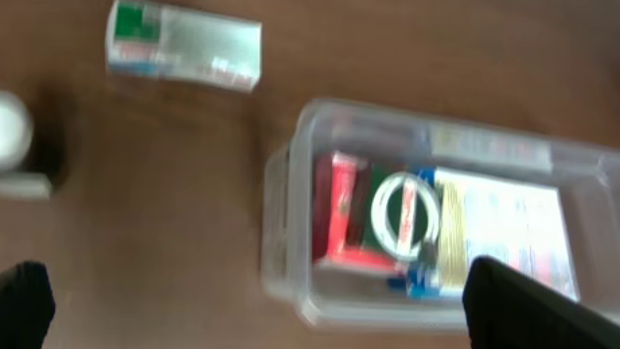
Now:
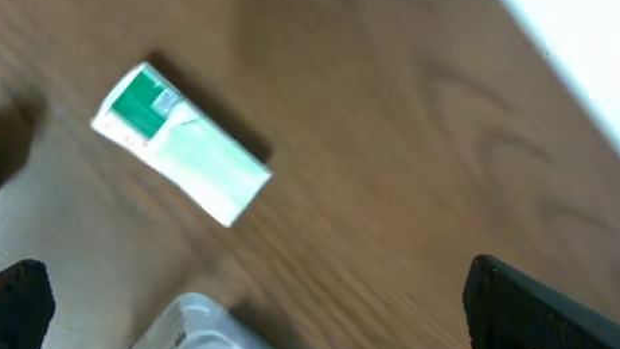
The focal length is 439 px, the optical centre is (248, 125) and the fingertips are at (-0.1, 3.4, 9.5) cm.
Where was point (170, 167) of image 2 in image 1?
[187, 60]
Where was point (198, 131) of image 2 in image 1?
[187, 18]
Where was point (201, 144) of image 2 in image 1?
[196, 26]
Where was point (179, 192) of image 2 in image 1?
[206, 87]
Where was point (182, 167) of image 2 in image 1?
[196, 53]
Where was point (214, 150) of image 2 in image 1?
[208, 25]
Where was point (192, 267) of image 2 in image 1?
[258, 137]
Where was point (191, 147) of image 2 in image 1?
[191, 31]
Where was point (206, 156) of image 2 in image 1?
[207, 33]
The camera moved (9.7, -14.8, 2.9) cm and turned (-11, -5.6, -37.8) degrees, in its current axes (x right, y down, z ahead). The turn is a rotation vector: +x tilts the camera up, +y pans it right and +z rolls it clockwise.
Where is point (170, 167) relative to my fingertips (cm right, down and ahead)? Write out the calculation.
In image 1: (187, 60)
Lens distortion: small
Corrected for the turn = (187, 60) rotated by (11, 5.6, 37.8) degrees = (308, -35)
Disparity in y = -35 - 167 = -202 px
Pixels from centre = -35 - 125 = -160 px
Depth = (focal length * move down - pixels from centre * move ahead) / disparity = (439 * (-14.8) - (-160) * 2.9) / (-202) = (-6497.2 - (-464)) / (-202) = -6033.2 / (-202) = 29.9 cm
Right of the camera = (x - centre x) * depth / focal length = (170 - 248) * 29.9 / 439 = -5.3 cm
Down from the camera = (y - centre y) * depth / focal length = (167 - 125) * 29.9 / 439 = 2.9 cm
From the fingertips = (right, down, depth) - fingertips = (-5.3, 2.9, 29.9) - (-0.1, 3.4, 9.5) = (-5.2, -0.5, 20.4) cm
Between the fingers? no
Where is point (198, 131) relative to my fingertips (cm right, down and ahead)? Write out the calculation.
In image 1: (187, 18)
Lens distortion: small
Corrected for the turn = (187, 18) rotated by (11, 5.6, 37.8) degrees = (336, -73)
Disparity in y = -73 - 131 = -204 px
Pixels from centre = -73 - 125 = -198 px
Depth = (focal length * move down - pixels from centre * move ahead) / disparity = (439 * (-14.8) - (-198) * 2.9) / (-204) = (-6497.2 - (-574.2)) / (-204) = -5923 / (-204) = 29.0 cm
Right of the camera = (x - centre x) * depth / focal length = (198 - 248) * 29.0 / 439 = -3.3 cm
Down from the camera = (y - centre y) * depth / focal length = (131 - 125) * 29.0 / 439 = 0.4 cm
From the fingertips = (right, down, depth) - fingertips = (-3.3, 0.4, 29.0) - (-0.1, 3.4, 9.5) = (-3.2, -3.0, 19.5) cm
Between the fingers? no
